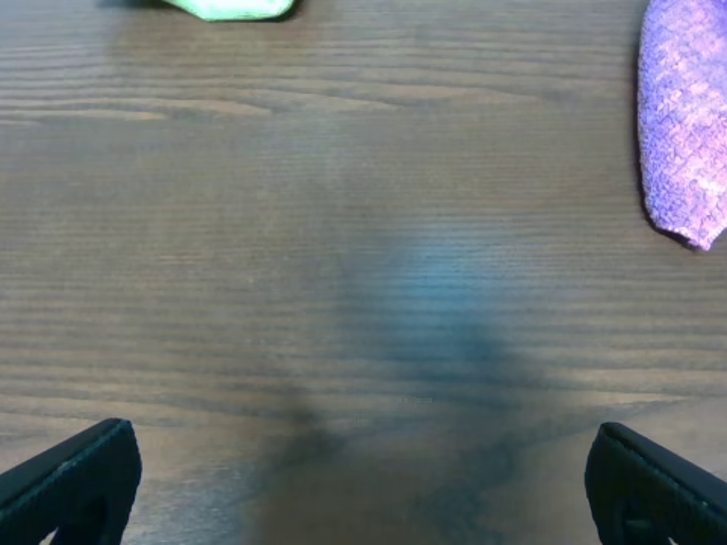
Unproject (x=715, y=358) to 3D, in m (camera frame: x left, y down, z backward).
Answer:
(-0.148, 0.036, -0.206)

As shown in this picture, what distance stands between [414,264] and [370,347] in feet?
0.155

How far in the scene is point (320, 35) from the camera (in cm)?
33.1

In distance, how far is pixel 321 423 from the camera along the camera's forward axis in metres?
0.193

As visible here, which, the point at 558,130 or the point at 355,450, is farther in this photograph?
the point at 558,130

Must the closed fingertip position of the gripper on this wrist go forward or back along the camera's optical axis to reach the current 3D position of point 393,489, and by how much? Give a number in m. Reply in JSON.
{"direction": "forward", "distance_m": 0.085}

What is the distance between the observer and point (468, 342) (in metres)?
0.211

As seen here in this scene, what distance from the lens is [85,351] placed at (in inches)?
8.26

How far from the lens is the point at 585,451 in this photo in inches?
7.34

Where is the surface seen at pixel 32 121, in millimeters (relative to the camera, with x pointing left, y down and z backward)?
(197, -90, -288)

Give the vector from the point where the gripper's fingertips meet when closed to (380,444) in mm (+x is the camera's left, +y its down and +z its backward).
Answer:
(-9, 32, -94)

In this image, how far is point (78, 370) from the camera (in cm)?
20.6

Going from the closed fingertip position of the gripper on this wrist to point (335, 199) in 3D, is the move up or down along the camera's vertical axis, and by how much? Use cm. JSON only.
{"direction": "up", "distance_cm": 7.2}

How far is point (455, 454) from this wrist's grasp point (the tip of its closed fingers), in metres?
0.105

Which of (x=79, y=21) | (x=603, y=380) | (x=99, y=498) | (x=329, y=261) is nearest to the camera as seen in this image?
(x=99, y=498)

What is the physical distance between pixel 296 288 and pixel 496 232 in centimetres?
10.1

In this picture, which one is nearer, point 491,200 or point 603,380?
point 603,380

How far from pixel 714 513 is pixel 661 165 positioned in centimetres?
23.7

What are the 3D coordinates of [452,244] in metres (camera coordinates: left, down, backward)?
(-0.043, -0.014, -0.238)

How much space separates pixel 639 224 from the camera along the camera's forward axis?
0.243 m

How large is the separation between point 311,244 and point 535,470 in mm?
137

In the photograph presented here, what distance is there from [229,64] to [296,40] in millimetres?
48

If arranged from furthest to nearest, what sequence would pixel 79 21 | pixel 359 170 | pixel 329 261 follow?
pixel 79 21 > pixel 359 170 > pixel 329 261

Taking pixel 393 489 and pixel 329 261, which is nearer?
pixel 393 489

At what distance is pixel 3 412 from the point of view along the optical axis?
0.196 m

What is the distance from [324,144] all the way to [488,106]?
10.0 centimetres

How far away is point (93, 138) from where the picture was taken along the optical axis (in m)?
0.280
